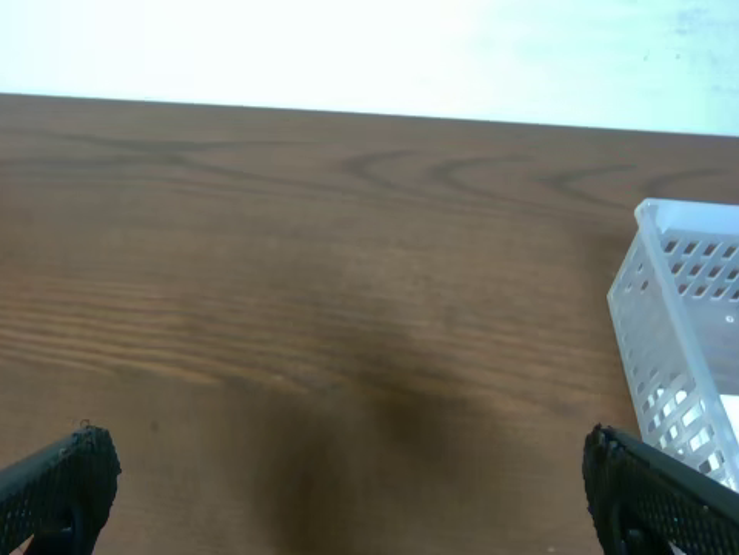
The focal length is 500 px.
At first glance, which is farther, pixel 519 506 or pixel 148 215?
pixel 148 215

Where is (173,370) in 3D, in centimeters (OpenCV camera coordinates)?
(-13.7, 6.5, 34.2)

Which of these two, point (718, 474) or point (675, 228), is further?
point (675, 228)

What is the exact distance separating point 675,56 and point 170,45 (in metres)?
0.506

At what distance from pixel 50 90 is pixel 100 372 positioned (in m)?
0.412

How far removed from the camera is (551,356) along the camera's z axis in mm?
365

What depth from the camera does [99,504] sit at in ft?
0.289

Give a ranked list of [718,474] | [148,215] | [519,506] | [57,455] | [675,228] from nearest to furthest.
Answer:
[57,455] → [718,474] → [519,506] → [675,228] → [148,215]

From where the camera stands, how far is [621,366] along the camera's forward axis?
362mm

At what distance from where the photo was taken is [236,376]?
34.2 centimetres

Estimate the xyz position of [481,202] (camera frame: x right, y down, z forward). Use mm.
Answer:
(103, -70, 473)

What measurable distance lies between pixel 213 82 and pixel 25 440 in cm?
40.4

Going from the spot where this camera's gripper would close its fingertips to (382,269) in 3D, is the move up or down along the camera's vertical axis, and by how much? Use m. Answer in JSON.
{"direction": "up", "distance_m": 0.041}

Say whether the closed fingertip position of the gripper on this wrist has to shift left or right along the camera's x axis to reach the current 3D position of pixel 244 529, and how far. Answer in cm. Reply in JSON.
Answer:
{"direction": "left", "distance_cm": 6.6}

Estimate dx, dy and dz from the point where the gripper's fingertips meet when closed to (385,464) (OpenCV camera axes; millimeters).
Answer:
(15, 81, 212)

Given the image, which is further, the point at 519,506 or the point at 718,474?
the point at 519,506

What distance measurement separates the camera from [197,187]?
472 millimetres

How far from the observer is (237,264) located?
0.410 meters

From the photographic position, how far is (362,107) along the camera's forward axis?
556 millimetres

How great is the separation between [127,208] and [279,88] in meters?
0.214

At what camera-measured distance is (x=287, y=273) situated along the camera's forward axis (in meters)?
0.405

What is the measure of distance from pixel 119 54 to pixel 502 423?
53.1cm

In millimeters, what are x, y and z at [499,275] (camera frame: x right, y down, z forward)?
(106, -2, 415)

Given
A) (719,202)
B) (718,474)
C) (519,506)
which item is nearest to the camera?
(718,474)

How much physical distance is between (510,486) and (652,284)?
0.153m

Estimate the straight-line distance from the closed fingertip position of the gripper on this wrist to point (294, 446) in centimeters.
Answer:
23.2

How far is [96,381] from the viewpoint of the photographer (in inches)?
13.13
